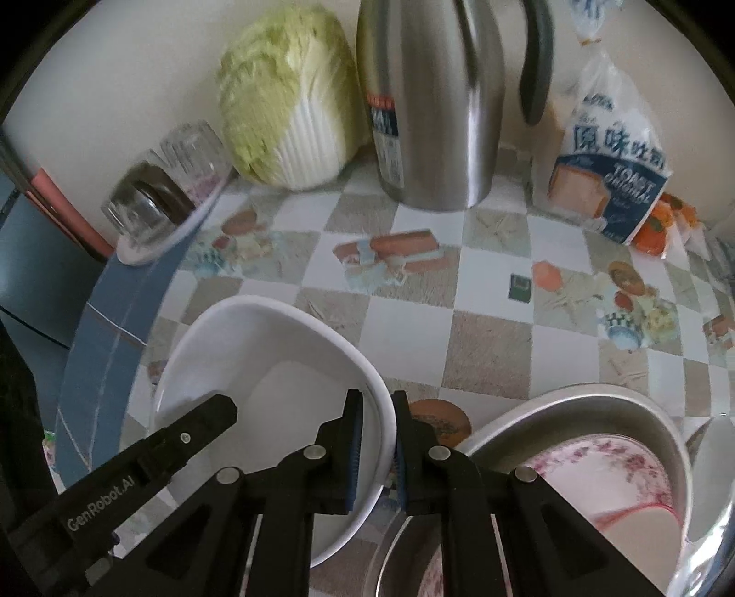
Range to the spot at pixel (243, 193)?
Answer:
12.6 inches
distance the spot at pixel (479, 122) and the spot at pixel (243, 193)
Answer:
11.7 inches
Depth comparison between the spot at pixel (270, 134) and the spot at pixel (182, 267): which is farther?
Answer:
The spot at pixel (182, 267)
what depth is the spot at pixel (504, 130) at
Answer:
10.9 inches
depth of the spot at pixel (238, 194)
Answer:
12.6 inches
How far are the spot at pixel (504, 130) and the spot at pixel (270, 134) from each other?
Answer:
11.4 inches
